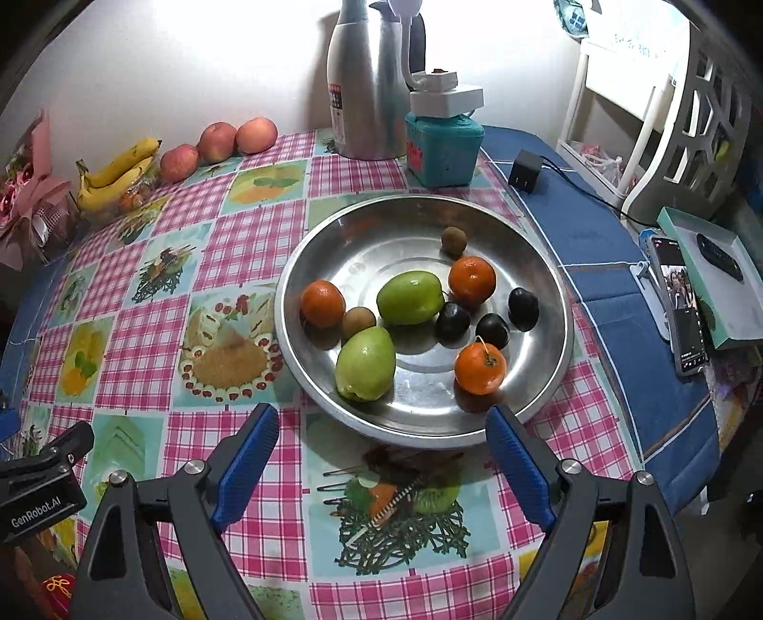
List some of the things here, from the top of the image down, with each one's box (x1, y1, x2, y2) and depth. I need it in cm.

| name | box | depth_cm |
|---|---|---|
| teal plastic container | [406, 113, 485, 189] | 28.5 |
| red peach | [236, 117, 278, 154] | 38.1 |
| red peach | [197, 122, 237, 163] | 37.8 |
| red peach | [160, 144, 199, 183] | 36.2 |
| black power adapter | [508, 149, 543, 193] | 31.0 |
| round metal tray | [275, 195, 573, 449] | 27.2 |
| orange tangerine | [448, 256, 496, 309] | 21.7 |
| green pear | [376, 270, 444, 325] | 20.6 |
| orange tangerine | [300, 280, 346, 329] | 20.9 |
| black plum | [508, 287, 539, 331] | 22.0 |
| black plum | [435, 301, 471, 343] | 21.5 |
| black plum | [475, 313, 509, 350] | 20.5 |
| green pear | [335, 327, 396, 402] | 18.0 |
| orange tangerine | [454, 339, 507, 395] | 18.1 |

